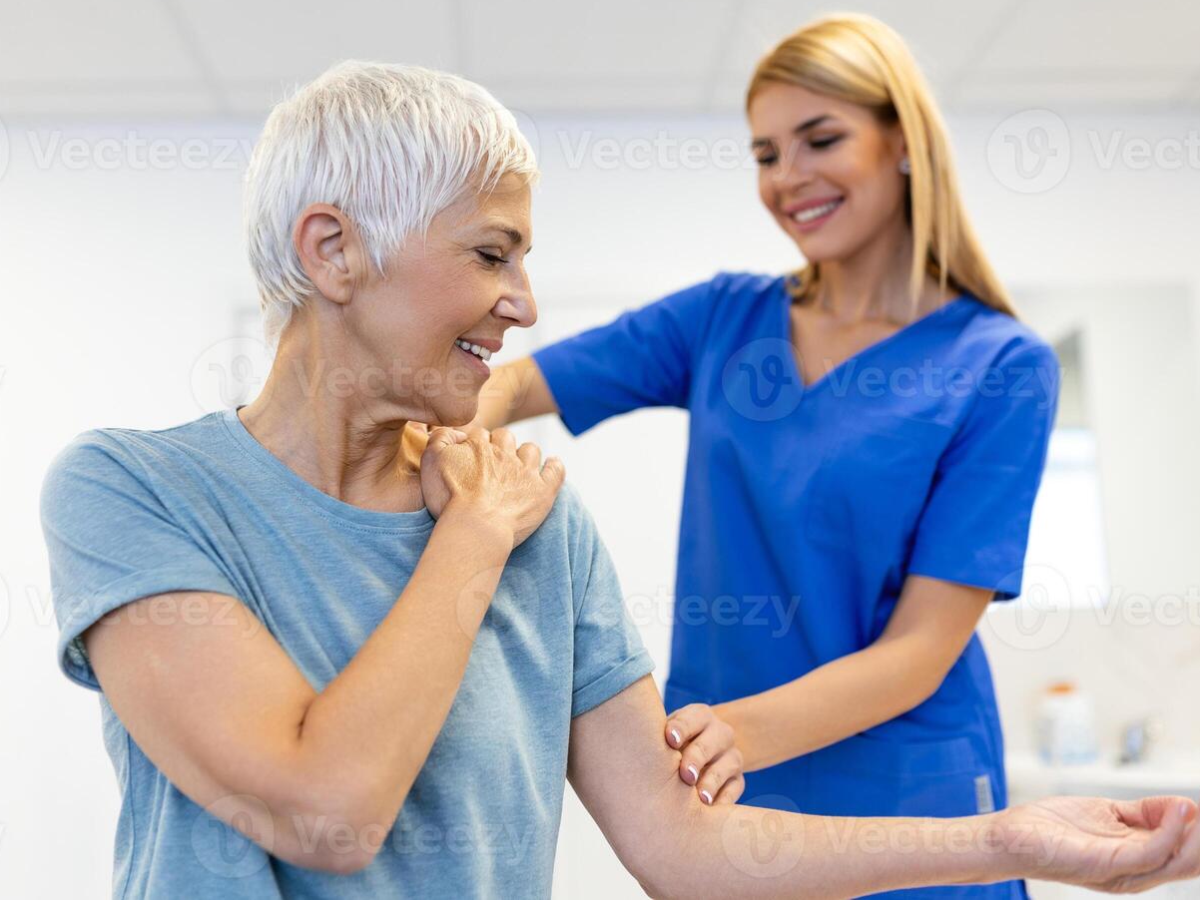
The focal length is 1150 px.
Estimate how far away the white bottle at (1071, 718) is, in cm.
274.4
